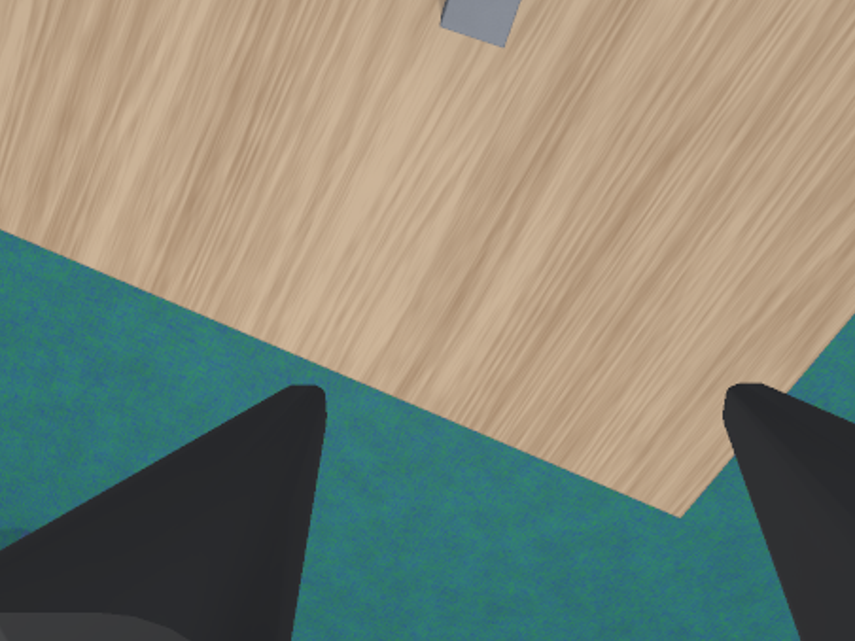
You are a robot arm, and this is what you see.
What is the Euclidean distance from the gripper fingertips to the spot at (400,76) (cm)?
About 29.9 cm.

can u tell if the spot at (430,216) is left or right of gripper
Left.

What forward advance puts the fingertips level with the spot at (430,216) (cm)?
Approx. 29.6 cm.

